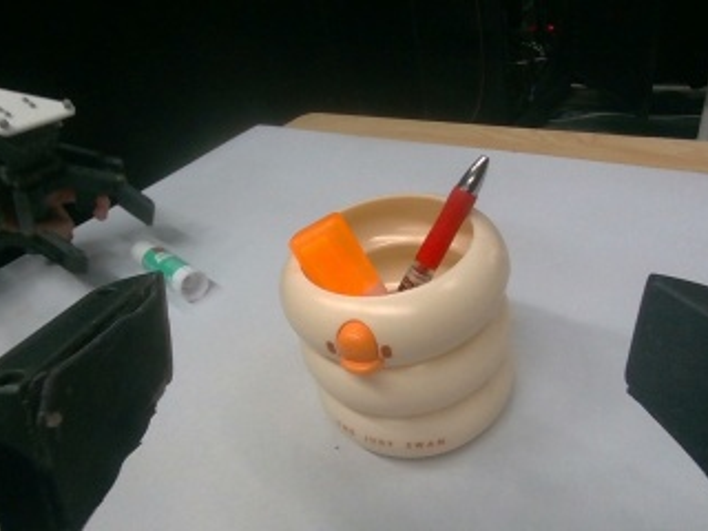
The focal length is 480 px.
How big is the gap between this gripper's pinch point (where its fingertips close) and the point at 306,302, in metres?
0.087

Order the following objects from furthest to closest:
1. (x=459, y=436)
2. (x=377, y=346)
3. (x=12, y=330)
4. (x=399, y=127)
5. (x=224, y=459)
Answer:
(x=399, y=127) > (x=12, y=330) > (x=224, y=459) > (x=459, y=436) > (x=377, y=346)

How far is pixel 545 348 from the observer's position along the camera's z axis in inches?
10.64

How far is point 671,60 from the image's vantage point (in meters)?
1.730

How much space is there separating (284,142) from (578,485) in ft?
1.715

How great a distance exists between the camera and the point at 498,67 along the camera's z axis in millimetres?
1538

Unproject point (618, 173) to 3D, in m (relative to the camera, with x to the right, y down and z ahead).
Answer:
(0.217, -0.075, 0.395)

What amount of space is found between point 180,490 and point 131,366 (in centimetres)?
20.8

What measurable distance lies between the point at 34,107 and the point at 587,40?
1.947 m

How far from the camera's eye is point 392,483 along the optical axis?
8.91 inches

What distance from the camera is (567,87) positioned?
2.003 meters

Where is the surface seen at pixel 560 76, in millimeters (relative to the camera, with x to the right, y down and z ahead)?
(837, -766, 1946)

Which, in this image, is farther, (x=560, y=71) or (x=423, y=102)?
(x=560, y=71)

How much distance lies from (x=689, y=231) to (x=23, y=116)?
49.0 cm

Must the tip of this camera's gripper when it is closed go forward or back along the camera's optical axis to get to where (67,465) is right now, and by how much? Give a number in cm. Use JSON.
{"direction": "back", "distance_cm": 5.2}

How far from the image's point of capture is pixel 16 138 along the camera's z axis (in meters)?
0.368

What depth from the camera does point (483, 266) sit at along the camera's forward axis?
0.625 ft

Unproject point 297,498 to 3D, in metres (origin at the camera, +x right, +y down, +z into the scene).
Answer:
(-0.027, 0.112, 0.231)

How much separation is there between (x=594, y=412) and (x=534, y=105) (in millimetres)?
1868

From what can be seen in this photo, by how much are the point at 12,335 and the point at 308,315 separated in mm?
343

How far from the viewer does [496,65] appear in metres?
1.528

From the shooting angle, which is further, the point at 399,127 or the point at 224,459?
the point at 399,127

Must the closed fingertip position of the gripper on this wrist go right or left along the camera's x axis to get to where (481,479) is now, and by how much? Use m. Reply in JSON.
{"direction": "right", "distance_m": 0.050}

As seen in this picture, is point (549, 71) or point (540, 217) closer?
point (540, 217)

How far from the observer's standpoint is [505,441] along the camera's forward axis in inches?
9.09

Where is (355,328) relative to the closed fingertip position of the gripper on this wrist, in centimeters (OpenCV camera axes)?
(-0.7, 1.7, 6.7)

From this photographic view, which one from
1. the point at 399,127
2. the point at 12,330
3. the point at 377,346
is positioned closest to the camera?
the point at 377,346
